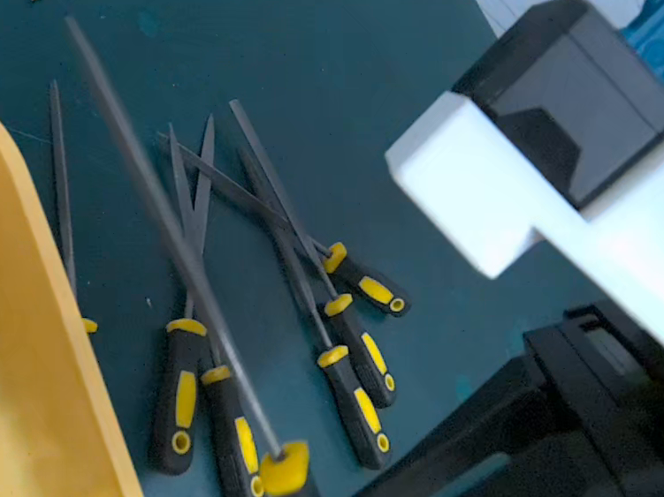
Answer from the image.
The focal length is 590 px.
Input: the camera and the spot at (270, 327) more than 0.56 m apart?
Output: Nope
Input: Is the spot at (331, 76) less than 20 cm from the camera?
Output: Nope
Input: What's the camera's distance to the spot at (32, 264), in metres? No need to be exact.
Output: Approximately 0.17 m
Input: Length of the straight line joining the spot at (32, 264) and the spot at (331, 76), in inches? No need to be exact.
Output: Approximately 11 in
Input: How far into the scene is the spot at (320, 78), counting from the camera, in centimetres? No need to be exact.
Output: Approximately 39 cm
